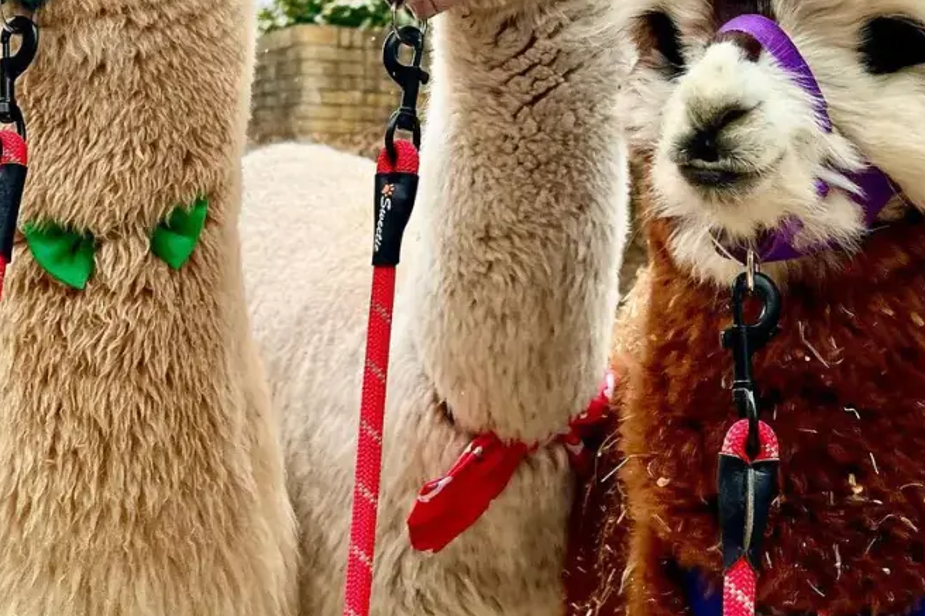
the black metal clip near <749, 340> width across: 2.3 centimeters
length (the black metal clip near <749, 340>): 9.3 centimeters
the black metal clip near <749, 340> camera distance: 97.0 centimeters
